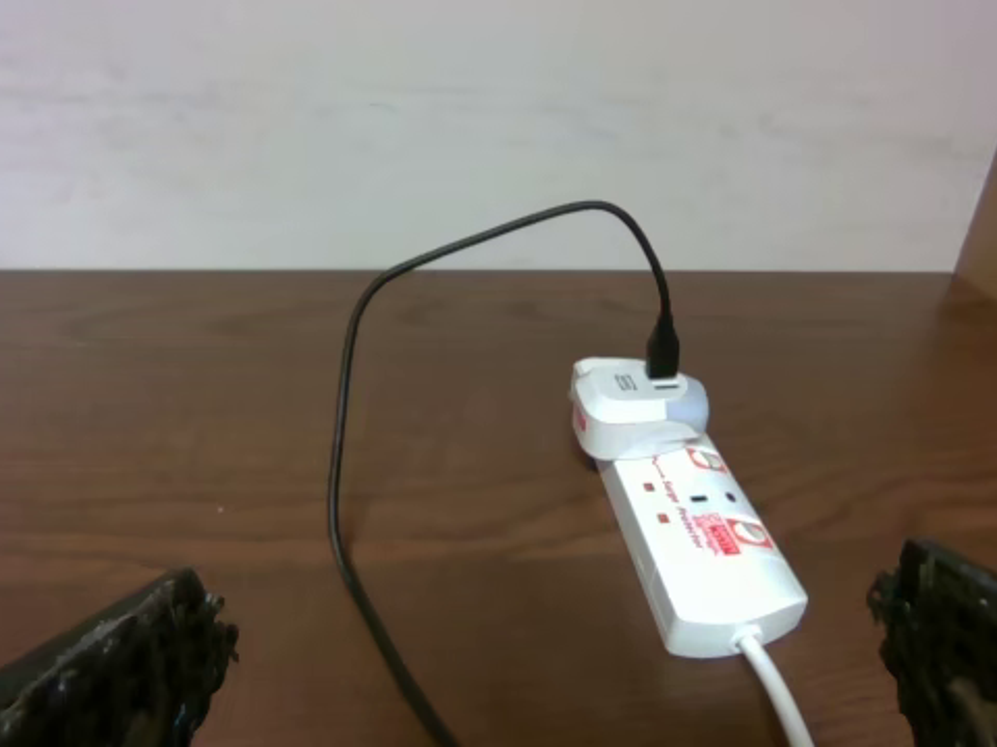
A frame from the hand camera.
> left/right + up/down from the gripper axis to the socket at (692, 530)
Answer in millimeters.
right: 74 millimeters / down: 124 millimeters
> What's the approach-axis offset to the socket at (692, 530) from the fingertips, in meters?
about 0.180 meters
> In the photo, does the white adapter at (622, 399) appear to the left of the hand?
no
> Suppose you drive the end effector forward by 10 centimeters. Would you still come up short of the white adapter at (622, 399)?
yes
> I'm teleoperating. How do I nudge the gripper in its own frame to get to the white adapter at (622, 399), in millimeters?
right: 46 millimeters / down: 88 millimeters / forward: 241 millimeters
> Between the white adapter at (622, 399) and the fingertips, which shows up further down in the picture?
the fingertips
